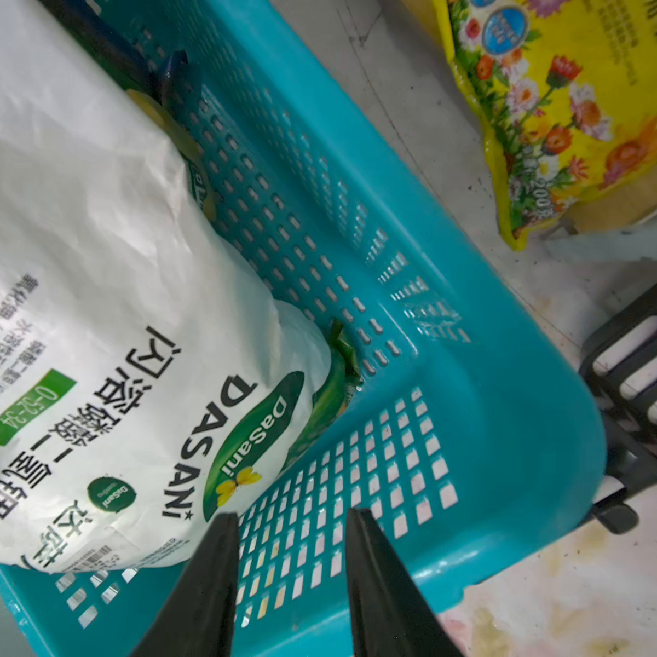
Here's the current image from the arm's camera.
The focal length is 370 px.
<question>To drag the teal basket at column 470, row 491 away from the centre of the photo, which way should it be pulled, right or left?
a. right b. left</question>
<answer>a. right</answer>
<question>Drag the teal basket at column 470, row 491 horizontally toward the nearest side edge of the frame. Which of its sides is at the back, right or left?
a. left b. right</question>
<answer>a. left</answer>
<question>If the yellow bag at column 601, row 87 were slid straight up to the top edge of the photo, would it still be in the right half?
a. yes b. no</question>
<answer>a. yes</answer>
